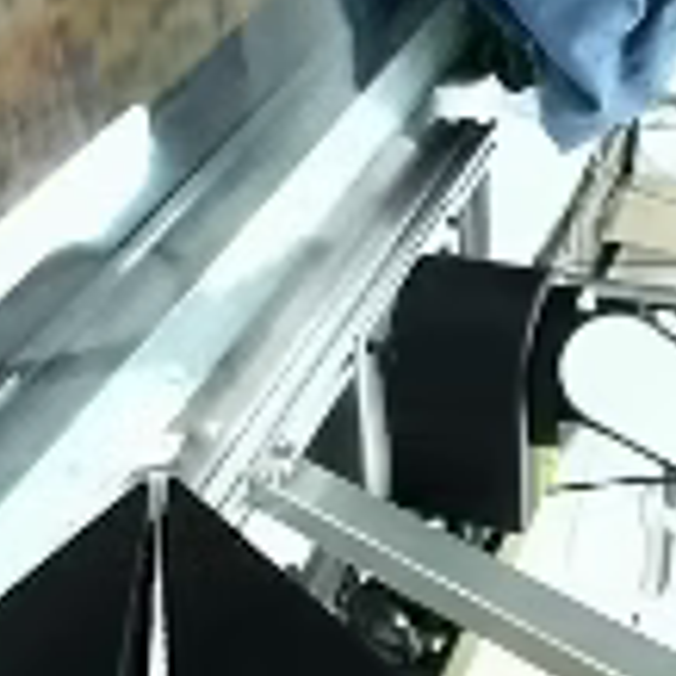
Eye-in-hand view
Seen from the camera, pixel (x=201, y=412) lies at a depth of 24.3 inches.
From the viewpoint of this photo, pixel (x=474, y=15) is 34.8 inches away.
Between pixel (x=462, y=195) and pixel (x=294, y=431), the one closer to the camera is pixel (x=294, y=431).
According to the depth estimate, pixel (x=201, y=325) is 23.8 inches from the camera.
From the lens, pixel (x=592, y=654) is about 21.6 inches away.
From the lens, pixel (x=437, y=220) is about 32.0 inches away.
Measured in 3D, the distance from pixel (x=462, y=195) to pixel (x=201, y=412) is 11.3 inches.
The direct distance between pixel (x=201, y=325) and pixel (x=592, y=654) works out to 7.7 inches.
